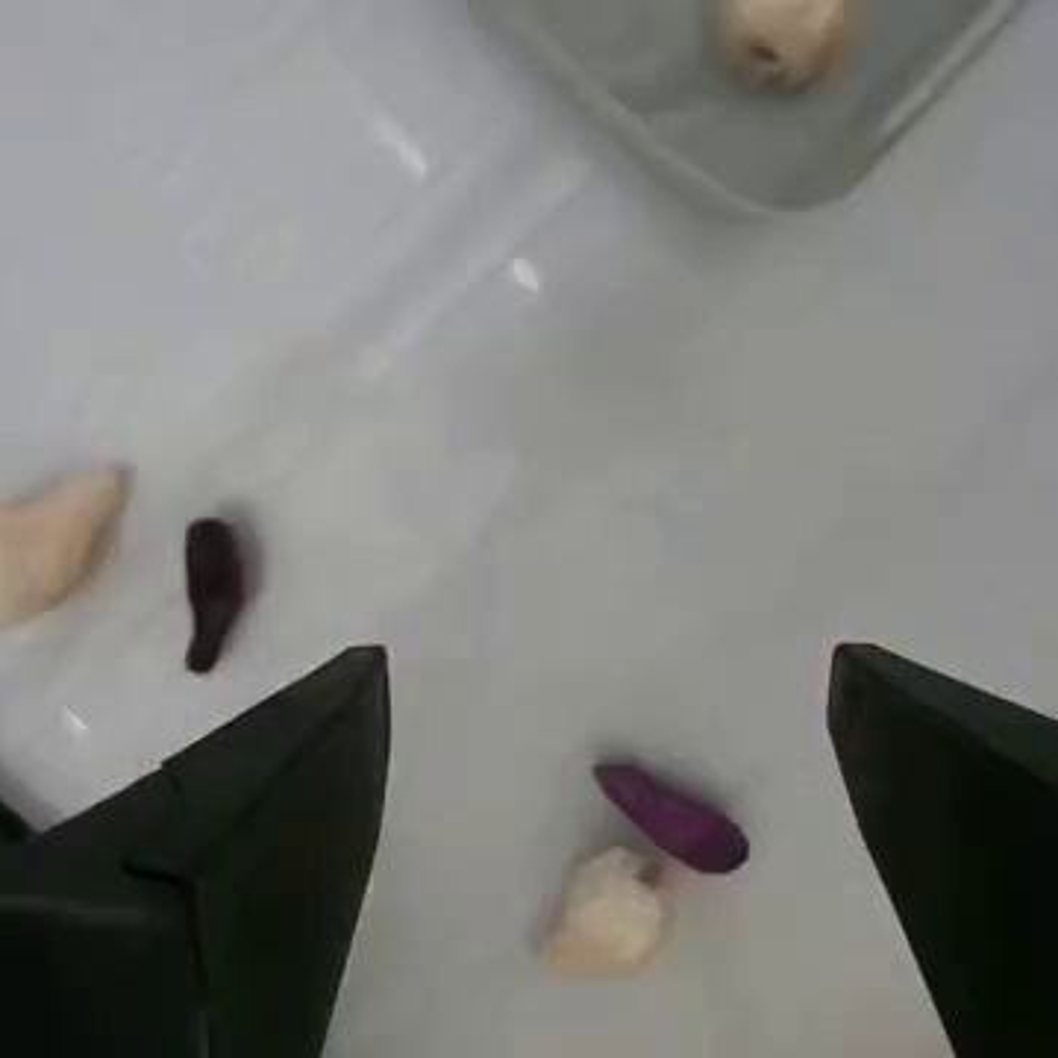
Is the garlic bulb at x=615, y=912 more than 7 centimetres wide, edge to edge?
no

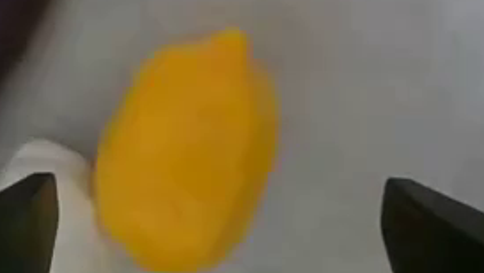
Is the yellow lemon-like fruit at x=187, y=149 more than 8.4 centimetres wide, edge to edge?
no

